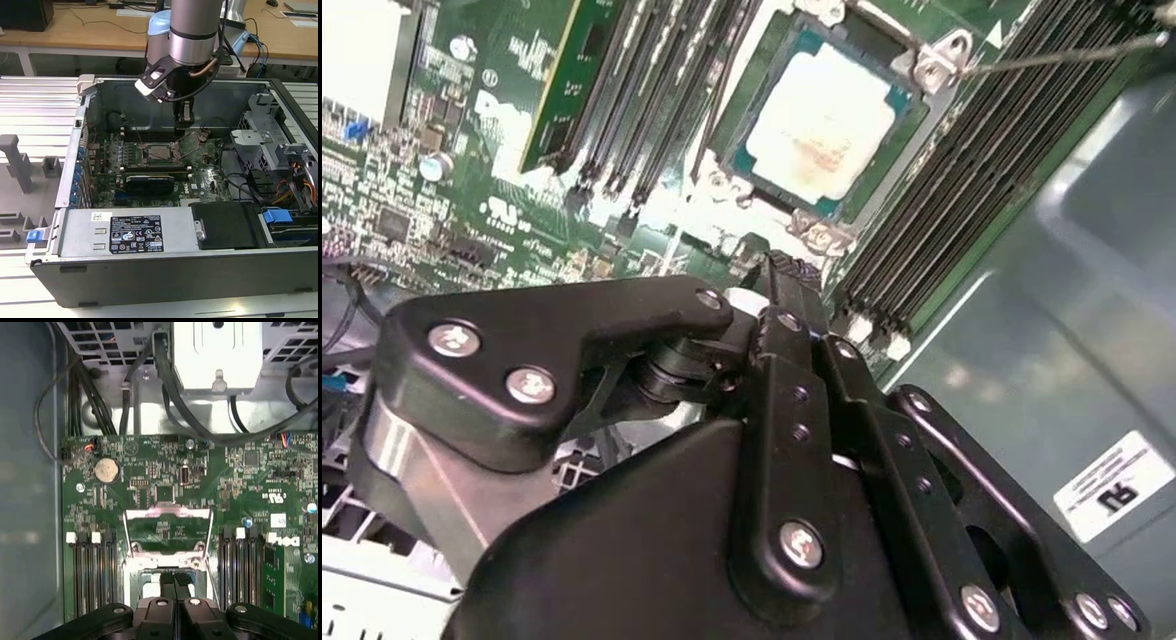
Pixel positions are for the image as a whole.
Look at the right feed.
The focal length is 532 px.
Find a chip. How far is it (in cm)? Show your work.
Position in the image: (829, 112)
Edges: (780, 186), (860, 64)
Size in the image = sqrt((860 - 780)**2 + (186 - 64)**2) = 146 px
Real size ~ 4.9 cm
Depth = focal length * real size / size in the image = 532 * 4.9 / 146 = 17.9 cm
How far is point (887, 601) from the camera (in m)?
0.070
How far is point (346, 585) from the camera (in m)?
0.205
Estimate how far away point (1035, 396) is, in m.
0.174
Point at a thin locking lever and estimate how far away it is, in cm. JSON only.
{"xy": [1070, 55], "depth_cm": 18.0}
